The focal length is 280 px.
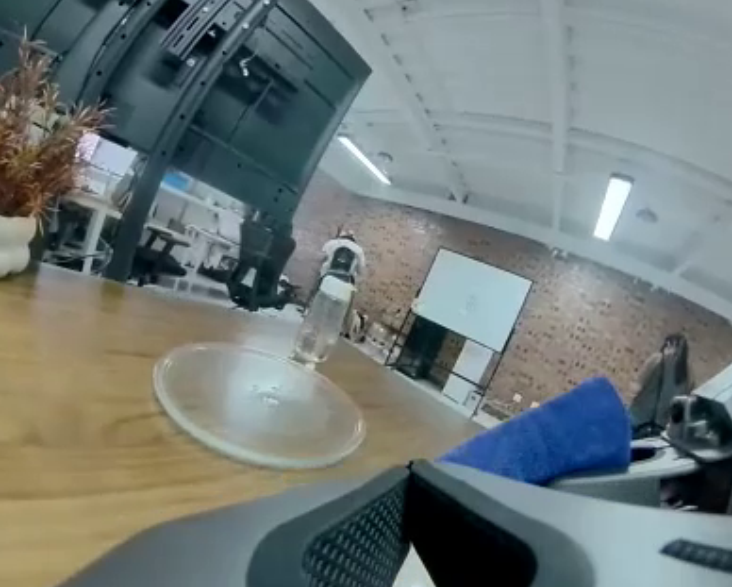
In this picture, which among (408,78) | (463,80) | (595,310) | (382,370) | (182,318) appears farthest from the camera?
(595,310)

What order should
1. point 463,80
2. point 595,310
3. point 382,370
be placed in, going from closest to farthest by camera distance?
point 382,370
point 463,80
point 595,310

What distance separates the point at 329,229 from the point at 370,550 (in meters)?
4.70

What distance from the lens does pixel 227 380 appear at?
1.024ft

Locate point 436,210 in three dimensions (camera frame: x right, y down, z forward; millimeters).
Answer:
(1026, -1254, 4113)

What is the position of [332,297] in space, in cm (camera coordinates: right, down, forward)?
(-6.1, 0.7, 52.8)

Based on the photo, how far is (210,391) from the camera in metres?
0.28

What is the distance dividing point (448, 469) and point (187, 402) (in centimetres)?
25.7

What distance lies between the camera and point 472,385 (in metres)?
3.17

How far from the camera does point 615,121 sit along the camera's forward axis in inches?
60.77

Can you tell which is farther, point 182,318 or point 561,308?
point 561,308

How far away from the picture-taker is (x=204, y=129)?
680mm

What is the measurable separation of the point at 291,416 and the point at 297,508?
0.818 feet

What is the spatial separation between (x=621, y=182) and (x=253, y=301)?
9.986ft

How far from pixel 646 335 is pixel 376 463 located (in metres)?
3.85

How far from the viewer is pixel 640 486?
0.311ft

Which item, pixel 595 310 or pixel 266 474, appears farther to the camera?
pixel 595 310

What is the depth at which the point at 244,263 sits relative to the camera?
2370 millimetres

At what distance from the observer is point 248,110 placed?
2.434 feet

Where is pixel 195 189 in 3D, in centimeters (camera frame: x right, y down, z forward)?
(-180.0, -111.4, 280.1)

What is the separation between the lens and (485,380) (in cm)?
309.4

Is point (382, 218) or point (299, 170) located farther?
point (382, 218)

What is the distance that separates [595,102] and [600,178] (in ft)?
2.82
